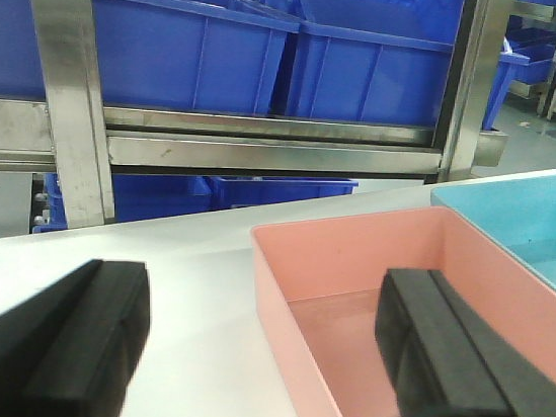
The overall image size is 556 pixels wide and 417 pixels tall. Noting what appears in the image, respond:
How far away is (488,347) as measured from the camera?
8.9cm

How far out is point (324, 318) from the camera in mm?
529

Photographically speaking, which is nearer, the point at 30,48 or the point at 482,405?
the point at 482,405

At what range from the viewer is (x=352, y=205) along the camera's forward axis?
79.5 centimetres

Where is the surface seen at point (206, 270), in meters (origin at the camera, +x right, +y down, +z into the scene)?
(-0.085, 0.074, 0.592)

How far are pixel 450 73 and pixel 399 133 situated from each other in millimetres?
130

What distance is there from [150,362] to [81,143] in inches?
10.89

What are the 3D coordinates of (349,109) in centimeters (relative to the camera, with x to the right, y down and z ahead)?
(12.1, -16.7, 85.1)

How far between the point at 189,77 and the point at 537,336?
20.51 inches

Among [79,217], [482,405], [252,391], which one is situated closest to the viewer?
[482,405]

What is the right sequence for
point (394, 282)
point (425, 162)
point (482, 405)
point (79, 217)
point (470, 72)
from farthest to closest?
point (425, 162) → point (470, 72) → point (79, 217) → point (394, 282) → point (482, 405)

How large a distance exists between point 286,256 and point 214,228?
0.186 metres

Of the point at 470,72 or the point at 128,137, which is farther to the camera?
the point at 470,72

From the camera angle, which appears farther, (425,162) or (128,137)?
(425,162)

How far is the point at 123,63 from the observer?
65.0 centimetres

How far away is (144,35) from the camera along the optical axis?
64.7 centimetres

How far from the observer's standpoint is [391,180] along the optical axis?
92.5cm

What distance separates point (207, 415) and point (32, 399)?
0.381 m

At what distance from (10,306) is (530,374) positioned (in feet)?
1.708

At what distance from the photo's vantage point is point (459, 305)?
102 mm

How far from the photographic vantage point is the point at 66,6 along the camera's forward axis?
52.0 cm

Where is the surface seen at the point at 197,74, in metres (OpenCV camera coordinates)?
(-0.114, -0.191, 0.704)

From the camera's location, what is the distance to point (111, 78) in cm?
65.0
